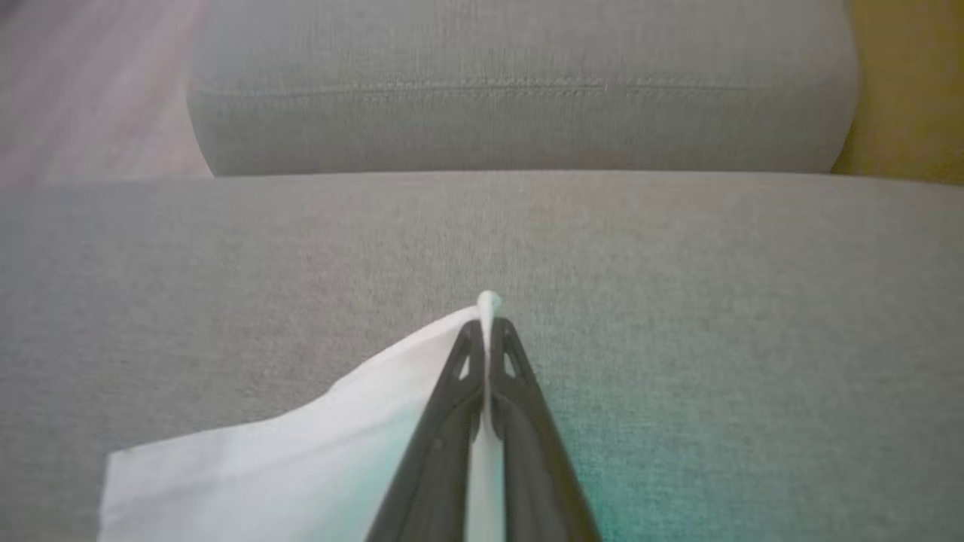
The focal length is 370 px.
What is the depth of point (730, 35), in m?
0.237
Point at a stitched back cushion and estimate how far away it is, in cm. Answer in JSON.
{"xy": [520, 90], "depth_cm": 24.8}
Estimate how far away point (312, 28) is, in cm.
26.6
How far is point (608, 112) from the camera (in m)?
0.250
